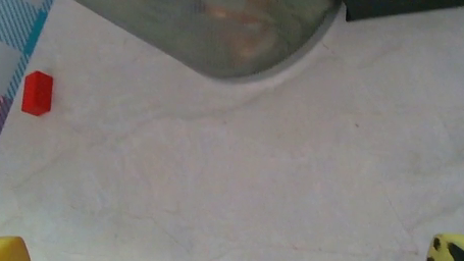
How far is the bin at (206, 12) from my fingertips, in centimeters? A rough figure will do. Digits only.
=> 24
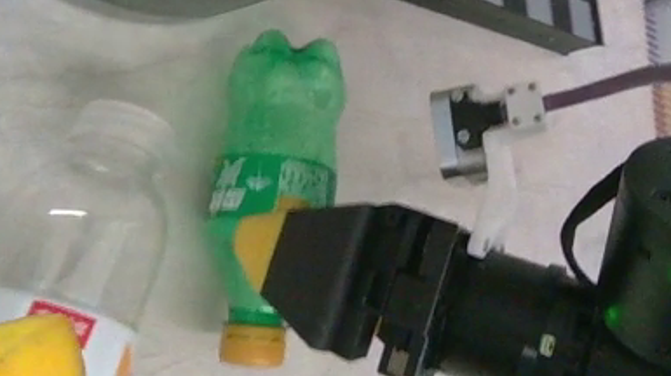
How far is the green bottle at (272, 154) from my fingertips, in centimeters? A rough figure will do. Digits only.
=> 23
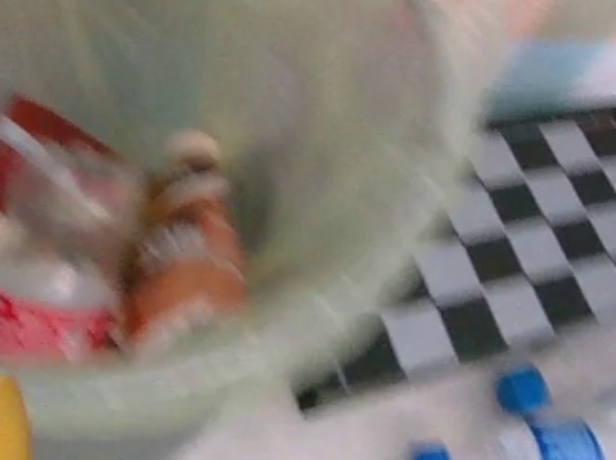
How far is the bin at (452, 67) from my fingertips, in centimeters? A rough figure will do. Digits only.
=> 20
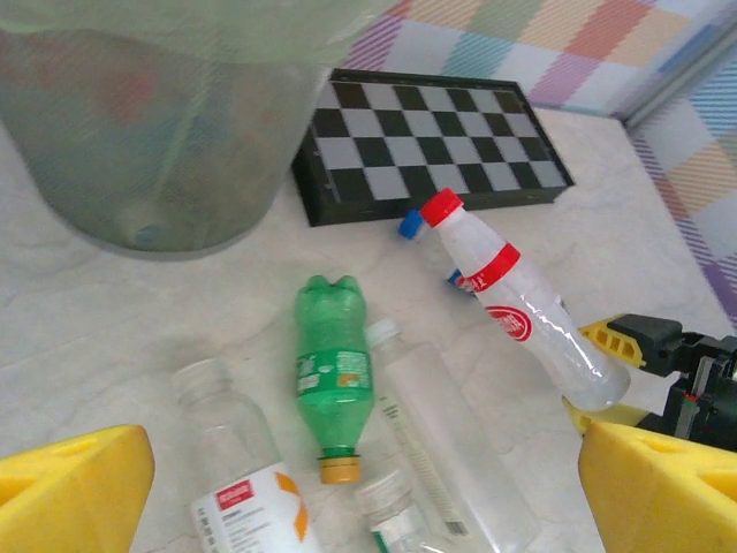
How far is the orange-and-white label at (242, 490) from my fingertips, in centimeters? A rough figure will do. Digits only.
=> 22
